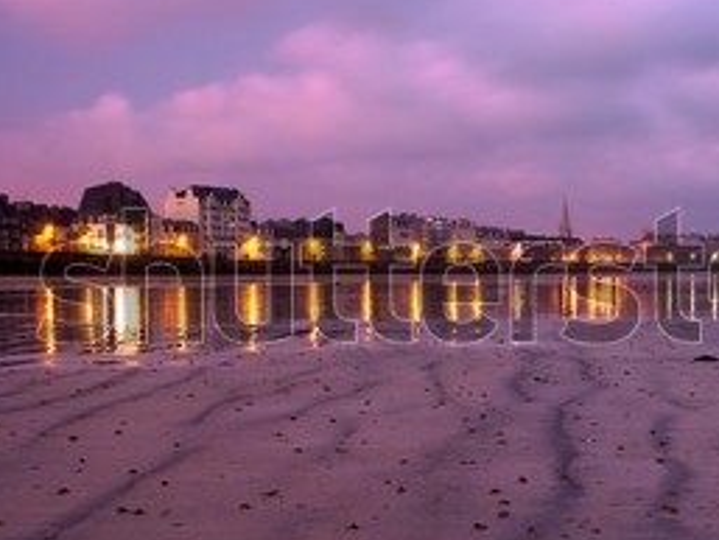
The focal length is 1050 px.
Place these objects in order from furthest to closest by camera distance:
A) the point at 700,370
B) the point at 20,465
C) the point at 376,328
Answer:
the point at 376,328
the point at 700,370
the point at 20,465

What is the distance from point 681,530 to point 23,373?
508 inches

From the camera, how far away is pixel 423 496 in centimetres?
826

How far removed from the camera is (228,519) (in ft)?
25.4

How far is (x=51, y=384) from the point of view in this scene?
1601cm

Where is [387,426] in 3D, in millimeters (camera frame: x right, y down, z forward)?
(323, 1745, 11704)

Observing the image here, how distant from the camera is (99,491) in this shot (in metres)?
8.78

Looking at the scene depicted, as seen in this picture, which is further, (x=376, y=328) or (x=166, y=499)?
(x=376, y=328)

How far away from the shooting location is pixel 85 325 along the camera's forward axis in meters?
30.5

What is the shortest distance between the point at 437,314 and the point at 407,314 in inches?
42.4

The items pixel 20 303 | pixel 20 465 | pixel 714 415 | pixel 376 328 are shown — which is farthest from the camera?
pixel 20 303

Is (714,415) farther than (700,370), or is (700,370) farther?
(700,370)

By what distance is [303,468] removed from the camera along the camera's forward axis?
9542 mm

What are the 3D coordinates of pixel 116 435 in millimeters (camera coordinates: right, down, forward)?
(-2526, 1750, 11491)

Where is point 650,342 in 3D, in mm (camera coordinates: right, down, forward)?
(6472, 1621, 22787)

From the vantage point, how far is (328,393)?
14.7 m

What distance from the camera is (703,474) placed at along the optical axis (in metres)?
8.82

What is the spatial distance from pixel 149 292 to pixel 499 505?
51384mm

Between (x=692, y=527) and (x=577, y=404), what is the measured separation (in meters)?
6.15

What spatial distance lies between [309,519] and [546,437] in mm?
3894

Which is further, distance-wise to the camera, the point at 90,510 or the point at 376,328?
the point at 376,328

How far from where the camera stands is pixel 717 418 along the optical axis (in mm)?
11818

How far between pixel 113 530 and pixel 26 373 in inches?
417
